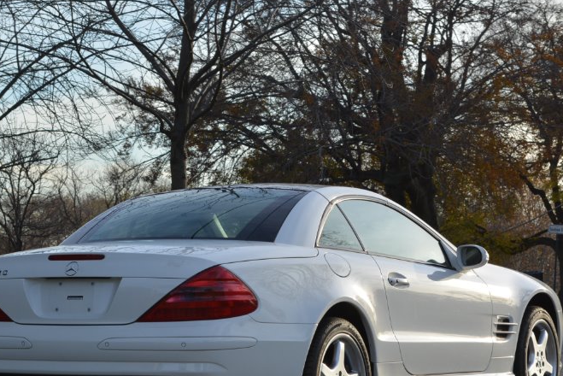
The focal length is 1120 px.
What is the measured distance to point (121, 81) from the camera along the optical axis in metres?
12.4

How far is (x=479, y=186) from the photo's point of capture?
22.8 metres

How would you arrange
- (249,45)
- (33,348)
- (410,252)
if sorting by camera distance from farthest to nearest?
(249,45) → (410,252) → (33,348)

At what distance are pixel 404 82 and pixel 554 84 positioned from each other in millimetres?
13072

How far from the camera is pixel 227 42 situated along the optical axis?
1206cm

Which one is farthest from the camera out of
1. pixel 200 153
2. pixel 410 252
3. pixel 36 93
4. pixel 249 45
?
pixel 200 153

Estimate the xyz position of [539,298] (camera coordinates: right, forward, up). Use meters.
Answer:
(1.87, 8.21, -0.81)

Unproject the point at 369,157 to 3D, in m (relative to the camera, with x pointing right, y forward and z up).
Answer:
(1.80, 23.12, 0.62)

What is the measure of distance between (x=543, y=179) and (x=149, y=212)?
36.5 m

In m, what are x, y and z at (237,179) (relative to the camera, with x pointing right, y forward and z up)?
(-0.77, 19.30, 0.15)

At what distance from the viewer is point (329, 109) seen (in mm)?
13931

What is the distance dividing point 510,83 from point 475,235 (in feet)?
35.2

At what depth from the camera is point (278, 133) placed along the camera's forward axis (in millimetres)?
14824

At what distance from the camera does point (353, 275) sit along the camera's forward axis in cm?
610

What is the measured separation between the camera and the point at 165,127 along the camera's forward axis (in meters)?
14.3

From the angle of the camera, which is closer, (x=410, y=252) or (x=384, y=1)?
(x=410, y=252)

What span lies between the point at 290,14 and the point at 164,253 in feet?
22.9

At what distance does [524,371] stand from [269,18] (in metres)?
5.52

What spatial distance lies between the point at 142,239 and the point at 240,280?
937 millimetres

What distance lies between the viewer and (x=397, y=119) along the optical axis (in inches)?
639

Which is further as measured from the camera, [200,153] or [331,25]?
[200,153]

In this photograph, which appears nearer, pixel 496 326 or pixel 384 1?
pixel 496 326

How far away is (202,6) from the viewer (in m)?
11.8
